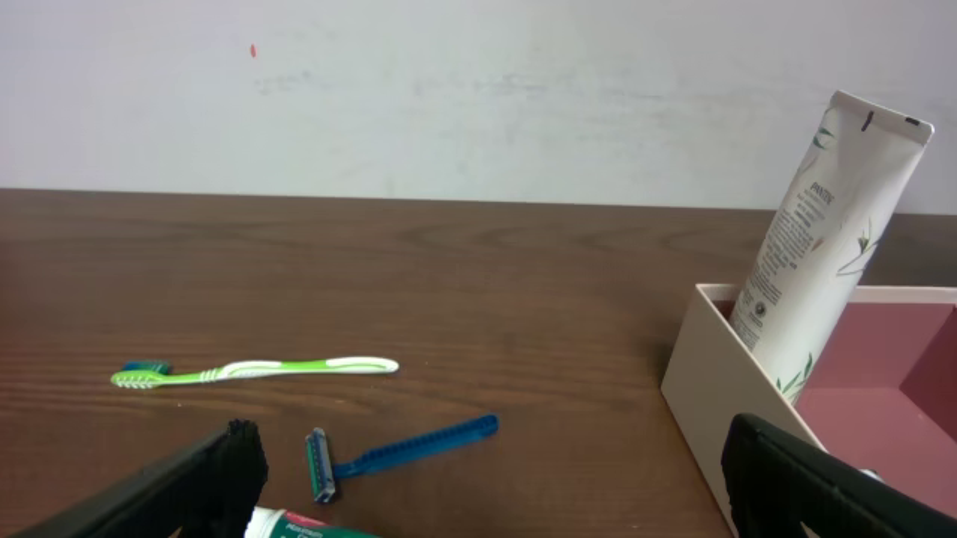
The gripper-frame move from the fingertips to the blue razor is 52 mm to the left, 154 mm down and 140 mm forward.
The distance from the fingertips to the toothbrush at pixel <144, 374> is 331 mm.
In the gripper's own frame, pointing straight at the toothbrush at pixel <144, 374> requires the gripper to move down.
